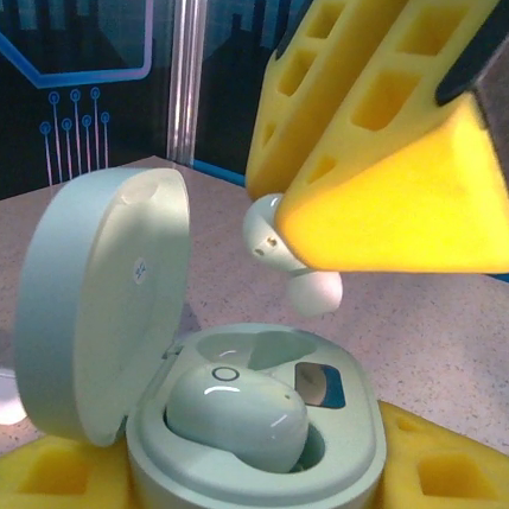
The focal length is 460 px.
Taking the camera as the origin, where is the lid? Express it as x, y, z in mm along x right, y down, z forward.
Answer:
(-19, 2, 58)
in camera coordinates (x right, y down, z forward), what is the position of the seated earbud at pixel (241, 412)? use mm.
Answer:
(-1, 20, 62)
